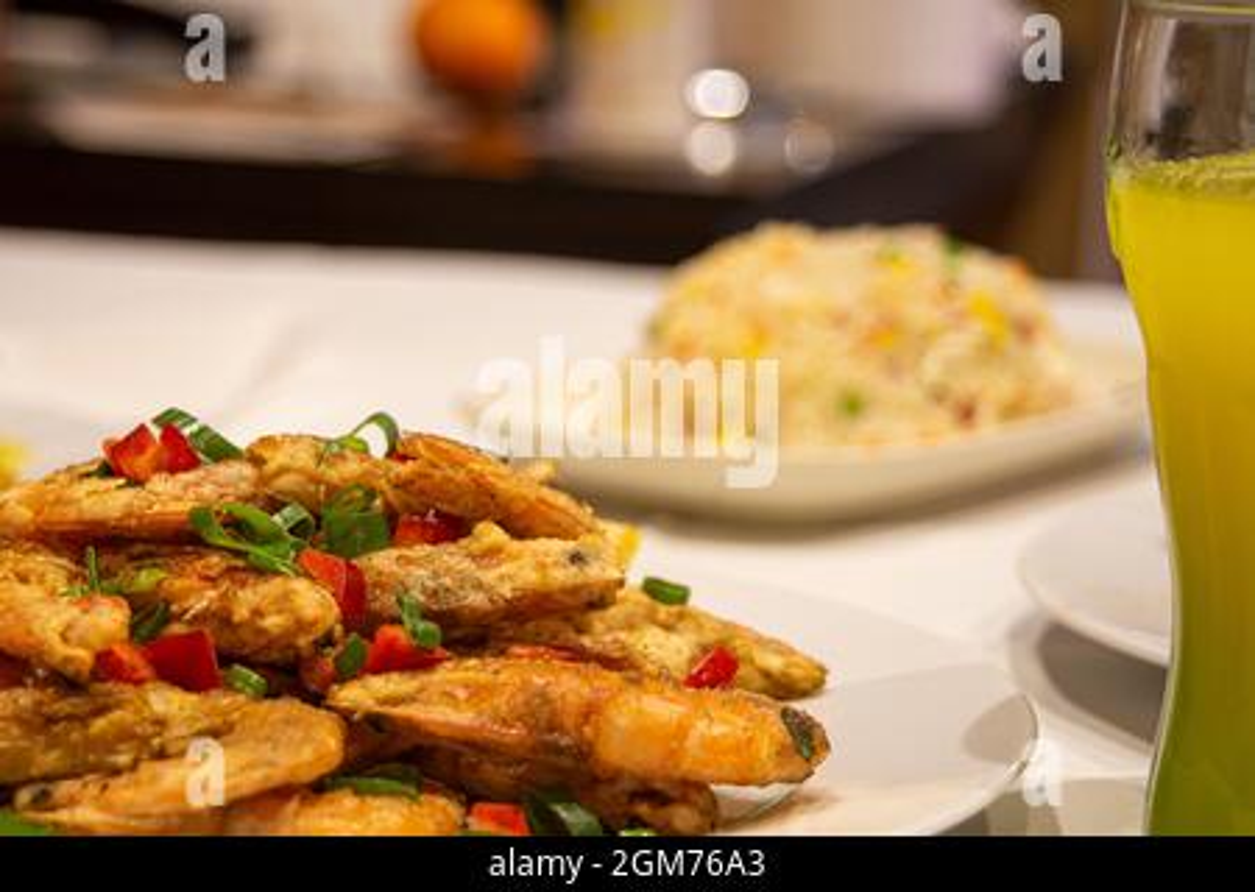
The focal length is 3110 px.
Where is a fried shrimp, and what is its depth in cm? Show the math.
Position in the image: (595, 720)
Opposite edges: (333, 692), (824, 748)
Size in the image = sqrt((824 - 333)^2 + (748 - 692)^2) = 494 px
True size ≈ 9.6 cm
Distance from the camera = focal length * true size / size in the image = 3110 * 9.6 / 494 = 60.4 cm
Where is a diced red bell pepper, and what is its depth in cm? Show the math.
Position in the image: (400, 653)
Opposite edges: (369, 650), (447, 656)
Size in the image = sqrt((447 - 369)^2 + (656 - 650)^2) = 78 px
True size ≈ 1.5 cm
Distance from the camera = focal length * true size / size in the image = 3110 * 1.5 / 78 = 59.8 cm
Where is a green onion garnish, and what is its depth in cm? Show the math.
Position in the image: (249, 536)
Opposite edges: (191, 511), (294, 556)
Size in the image = sqrt((294 - 191)^2 + (556 - 511)^2) = 112 px
True size ≈ 2.3 cm
Distance from the camera = focal length * true size / size in the image = 3110 * 2.3 / 112 = 63.9 cm
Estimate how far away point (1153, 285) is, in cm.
64.0
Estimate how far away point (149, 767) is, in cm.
58.4
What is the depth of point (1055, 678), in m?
0.802
